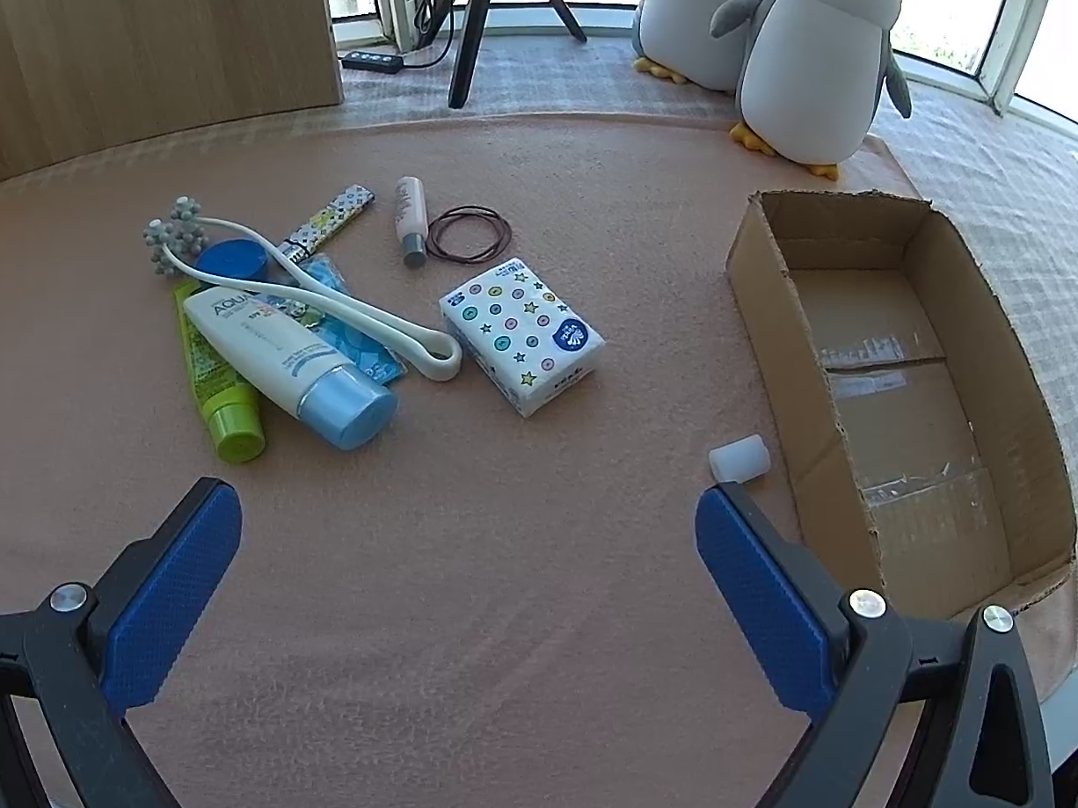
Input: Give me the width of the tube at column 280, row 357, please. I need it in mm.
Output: I'd put it at 41 mm.
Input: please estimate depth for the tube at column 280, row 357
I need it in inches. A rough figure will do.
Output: The tube at column 280, row 357 sits about 10 in away.
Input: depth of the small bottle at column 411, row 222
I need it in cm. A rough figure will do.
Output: Around 34 cm.
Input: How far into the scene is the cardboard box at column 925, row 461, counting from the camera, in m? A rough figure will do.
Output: That's 0.23 m.
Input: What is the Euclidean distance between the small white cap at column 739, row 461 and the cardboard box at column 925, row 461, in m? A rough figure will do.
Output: The distance is about 0.14 m.
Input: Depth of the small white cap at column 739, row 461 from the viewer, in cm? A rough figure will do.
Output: Roughly 24 cm.
